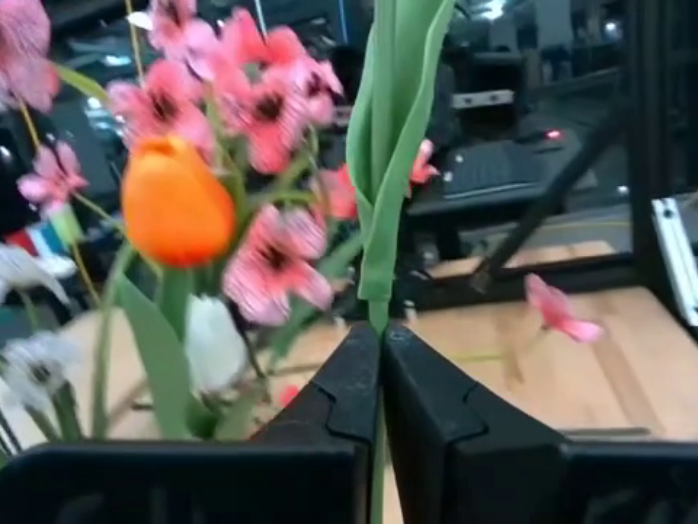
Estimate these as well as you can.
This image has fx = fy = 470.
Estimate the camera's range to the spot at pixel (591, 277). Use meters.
Depth: 0.63 m.
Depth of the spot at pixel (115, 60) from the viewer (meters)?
It's roughly 3.04 m from the lens.
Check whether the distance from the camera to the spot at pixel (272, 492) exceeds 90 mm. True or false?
false
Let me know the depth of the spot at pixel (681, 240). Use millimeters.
It's roughly 545 mm from the lens.
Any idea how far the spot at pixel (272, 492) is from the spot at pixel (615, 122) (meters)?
About 0.62 m, straight-line.
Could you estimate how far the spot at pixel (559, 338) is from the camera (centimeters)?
55 cm, roughly.
